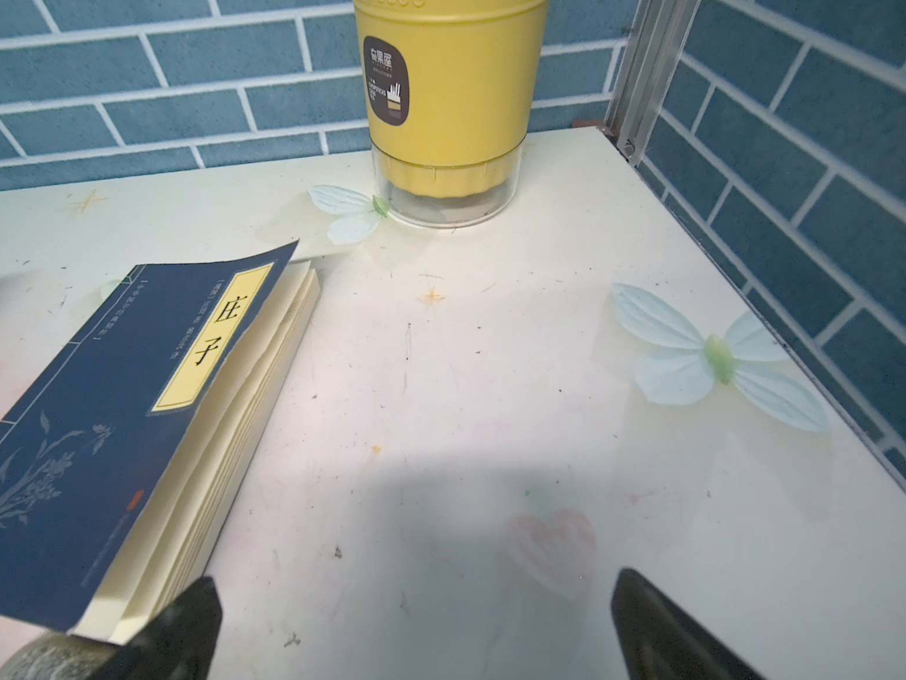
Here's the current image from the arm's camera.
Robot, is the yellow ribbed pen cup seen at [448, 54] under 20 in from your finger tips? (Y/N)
Y.

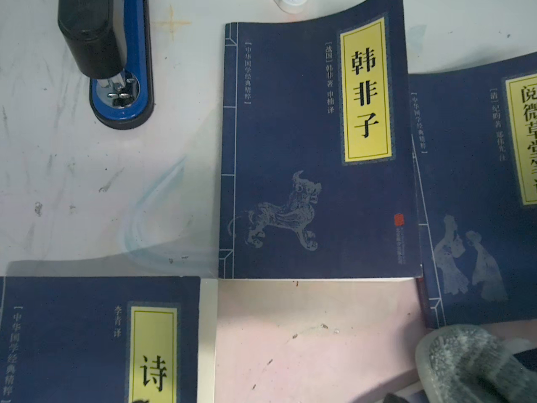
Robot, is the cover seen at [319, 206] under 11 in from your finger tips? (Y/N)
Y.

